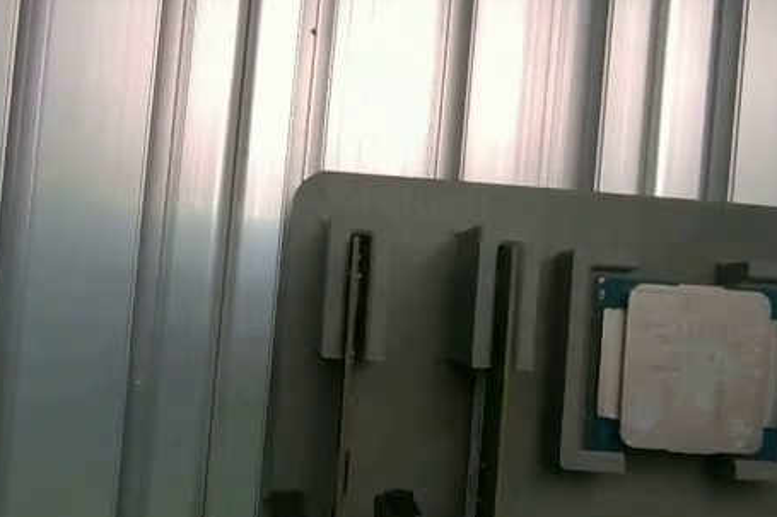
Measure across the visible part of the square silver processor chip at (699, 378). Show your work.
True size ≈ 4.3 cm
Endpoints: (695, 453), (706, 286)
Size in pixels = √((706 − 695)² + (453 − 286)²) = 167 px
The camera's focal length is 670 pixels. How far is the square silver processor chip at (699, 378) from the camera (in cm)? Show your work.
Depth = focal length × true size ÷ size in pixels = 670 × 4.3 ÷ 167 = 17.3 cm
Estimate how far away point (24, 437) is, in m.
0.185
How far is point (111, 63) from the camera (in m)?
0.187
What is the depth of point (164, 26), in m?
0.189
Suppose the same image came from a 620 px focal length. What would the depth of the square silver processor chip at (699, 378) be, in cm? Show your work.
Depth = focal length × true size ÷ size in pixels = 620 × 4.3 ÷ 167 = 16.0 cm
